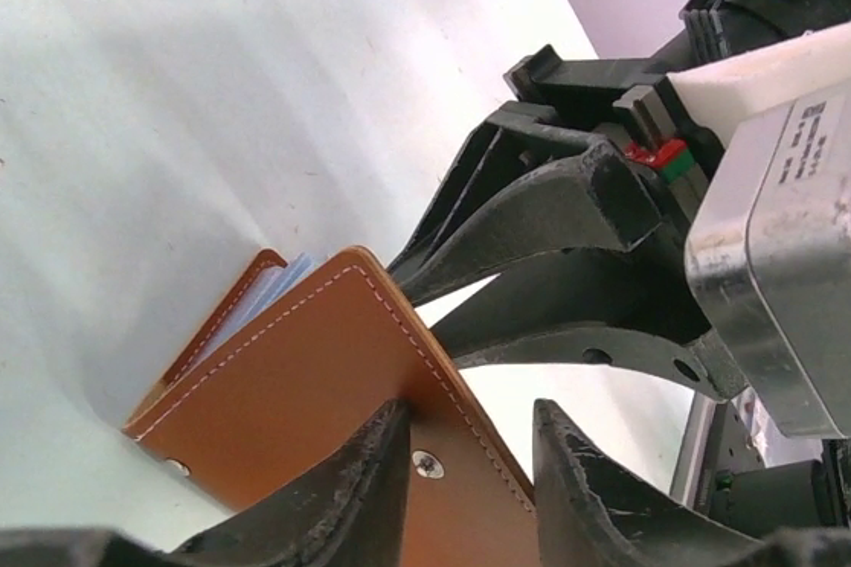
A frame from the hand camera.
Please say distance from gripper finger tip until the card holder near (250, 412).
Options: 25 mm | 51 mm
51 mm
